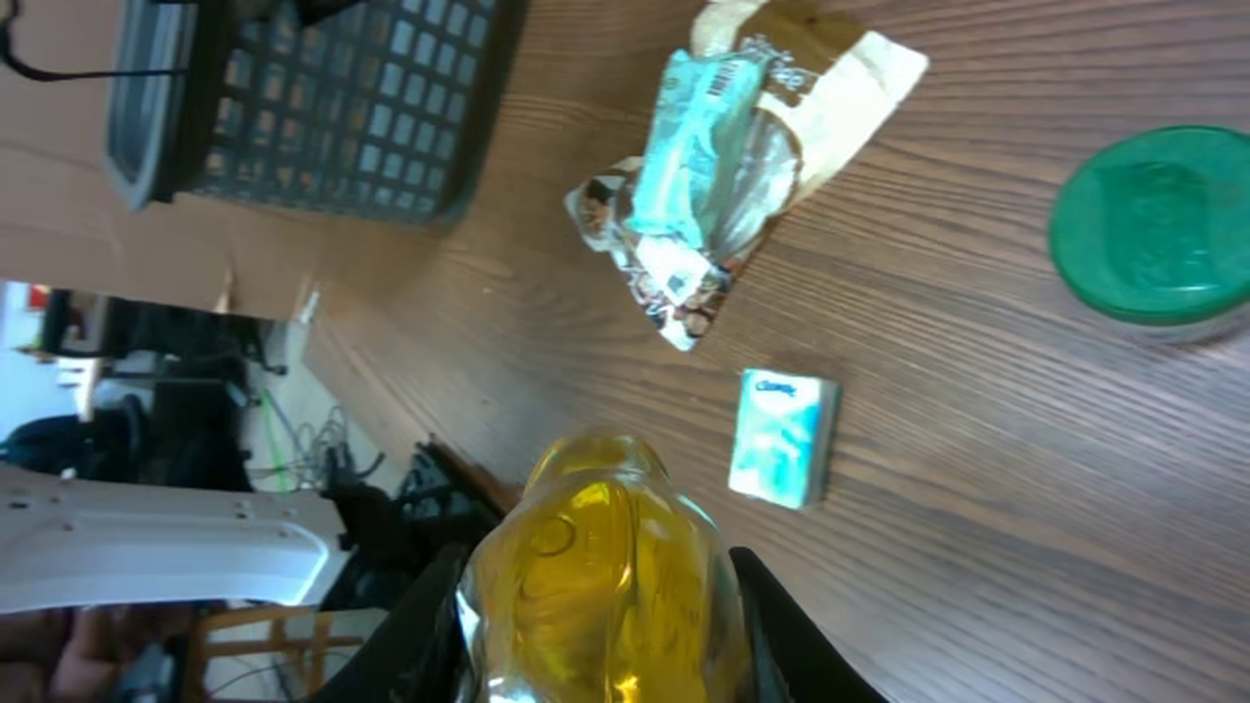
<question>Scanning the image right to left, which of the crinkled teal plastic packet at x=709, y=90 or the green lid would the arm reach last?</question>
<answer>The crinkled teal plastic packet</answer>
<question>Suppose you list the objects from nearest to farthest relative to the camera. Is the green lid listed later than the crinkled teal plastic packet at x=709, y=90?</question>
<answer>No</answer>
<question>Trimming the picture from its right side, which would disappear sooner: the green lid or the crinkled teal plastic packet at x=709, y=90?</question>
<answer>The green lid</answer>
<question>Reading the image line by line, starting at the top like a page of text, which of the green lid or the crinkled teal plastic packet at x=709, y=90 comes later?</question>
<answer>The green lid</answer>
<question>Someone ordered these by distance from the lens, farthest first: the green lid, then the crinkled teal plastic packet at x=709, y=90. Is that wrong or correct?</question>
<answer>Wrong</answer>
